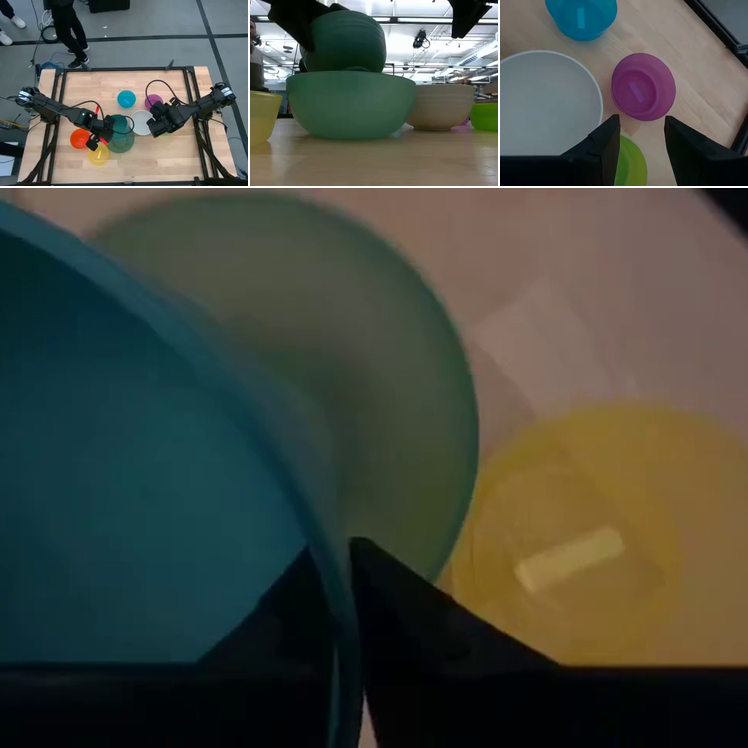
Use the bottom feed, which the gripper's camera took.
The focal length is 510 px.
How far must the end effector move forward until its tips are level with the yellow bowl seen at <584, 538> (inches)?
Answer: 3.9 inches
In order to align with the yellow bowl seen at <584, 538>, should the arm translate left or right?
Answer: Right
